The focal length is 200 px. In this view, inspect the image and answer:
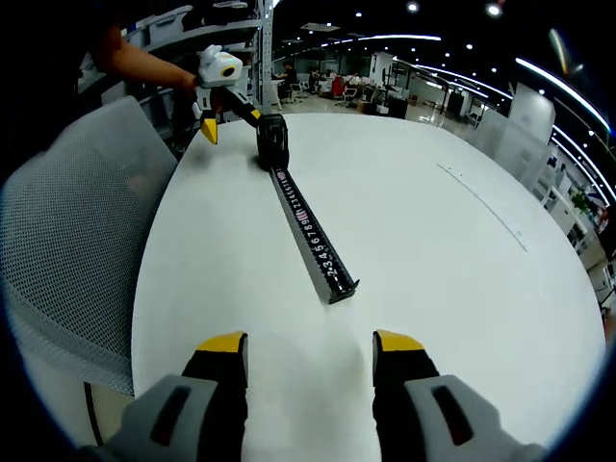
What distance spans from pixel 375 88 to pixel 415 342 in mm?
5164

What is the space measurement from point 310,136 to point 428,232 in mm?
355

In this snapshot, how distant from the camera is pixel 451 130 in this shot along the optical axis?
11.648 ft

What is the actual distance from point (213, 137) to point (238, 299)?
0.900 ft

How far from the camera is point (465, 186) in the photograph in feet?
1.155

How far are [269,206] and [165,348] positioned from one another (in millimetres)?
201

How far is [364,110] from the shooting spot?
147.80 inches

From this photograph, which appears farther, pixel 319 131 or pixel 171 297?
pixel 319 131

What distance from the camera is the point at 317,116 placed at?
1.971 ft

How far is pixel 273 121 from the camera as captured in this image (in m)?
0.276

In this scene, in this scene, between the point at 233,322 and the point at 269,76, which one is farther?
the point at 269,76

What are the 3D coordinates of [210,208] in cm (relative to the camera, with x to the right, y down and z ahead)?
(-13.6, -3.9, 24.7)

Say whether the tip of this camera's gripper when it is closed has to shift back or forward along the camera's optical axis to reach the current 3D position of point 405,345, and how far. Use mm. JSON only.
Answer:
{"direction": "back", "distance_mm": 41}

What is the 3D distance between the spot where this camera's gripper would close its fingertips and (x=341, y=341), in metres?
0.034

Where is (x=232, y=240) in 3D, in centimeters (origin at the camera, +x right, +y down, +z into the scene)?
(-8.7, 0.3, 21.1)

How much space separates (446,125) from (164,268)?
566.9 centimetres

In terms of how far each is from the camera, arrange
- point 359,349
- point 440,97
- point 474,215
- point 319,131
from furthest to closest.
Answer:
point 440,97, point 319,131, point 474,215, point 359,349

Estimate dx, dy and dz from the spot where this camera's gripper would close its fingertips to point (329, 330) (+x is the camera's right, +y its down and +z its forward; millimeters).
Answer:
(10, 13, 26)

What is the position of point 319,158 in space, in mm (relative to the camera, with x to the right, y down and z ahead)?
(13, -147, 357)

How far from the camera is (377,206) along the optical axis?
0.869 feet

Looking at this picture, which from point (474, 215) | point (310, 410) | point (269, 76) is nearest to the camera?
point (310, 410)

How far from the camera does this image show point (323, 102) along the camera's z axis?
162.68 inches

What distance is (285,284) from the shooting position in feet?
0.586

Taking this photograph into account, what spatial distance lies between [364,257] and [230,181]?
22.9 centimetres

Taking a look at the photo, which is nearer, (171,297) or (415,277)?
(171,297)

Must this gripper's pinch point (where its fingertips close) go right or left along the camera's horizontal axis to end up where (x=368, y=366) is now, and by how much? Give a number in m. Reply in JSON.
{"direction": "right", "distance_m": 0.039}

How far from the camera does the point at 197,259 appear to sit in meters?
0.190
